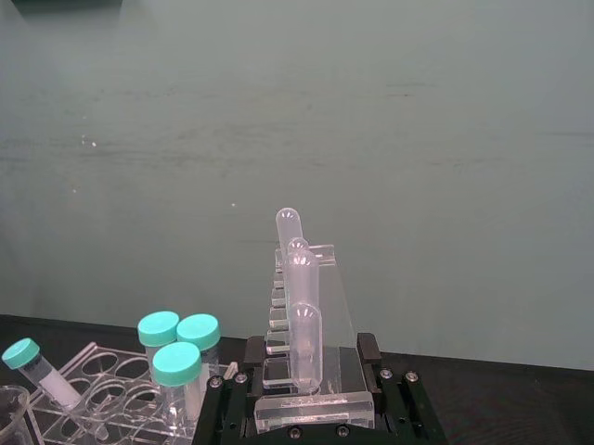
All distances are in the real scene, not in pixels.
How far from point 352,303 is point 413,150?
0.37 metres

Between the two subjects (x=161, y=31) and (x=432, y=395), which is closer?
(x=432, y=395)

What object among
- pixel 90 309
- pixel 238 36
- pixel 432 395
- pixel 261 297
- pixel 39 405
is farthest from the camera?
pixel 90 309

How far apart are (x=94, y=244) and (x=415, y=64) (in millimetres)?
832

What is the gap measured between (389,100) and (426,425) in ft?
2.07

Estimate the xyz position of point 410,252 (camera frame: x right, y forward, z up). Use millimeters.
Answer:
(243, 770, -61)

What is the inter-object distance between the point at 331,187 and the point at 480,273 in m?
0.36

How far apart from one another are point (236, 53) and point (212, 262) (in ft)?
1.51

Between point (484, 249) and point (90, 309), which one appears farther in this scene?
point (90, 309)

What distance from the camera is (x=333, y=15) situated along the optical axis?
2.056 ft

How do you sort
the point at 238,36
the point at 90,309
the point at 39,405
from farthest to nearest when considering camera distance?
1. the point at 90,309
2. the point at 238,36
3. the point at 39,405

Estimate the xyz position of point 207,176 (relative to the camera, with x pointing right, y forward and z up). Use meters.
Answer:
(-0.190, 0.788, 0.102)

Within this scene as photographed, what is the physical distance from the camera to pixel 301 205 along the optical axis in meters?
0.77

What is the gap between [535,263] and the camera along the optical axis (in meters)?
0.73

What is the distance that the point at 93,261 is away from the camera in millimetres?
931

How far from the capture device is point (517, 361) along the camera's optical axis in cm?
82.7

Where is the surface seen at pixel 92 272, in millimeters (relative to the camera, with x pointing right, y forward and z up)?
(-529, 945, -126)

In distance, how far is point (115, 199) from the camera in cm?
85.1

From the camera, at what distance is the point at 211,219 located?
0.82m

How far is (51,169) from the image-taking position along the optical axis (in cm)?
85.2

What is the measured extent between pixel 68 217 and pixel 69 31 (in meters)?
0.42

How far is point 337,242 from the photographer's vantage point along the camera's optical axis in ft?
2.60

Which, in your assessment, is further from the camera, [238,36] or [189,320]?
[238,36]
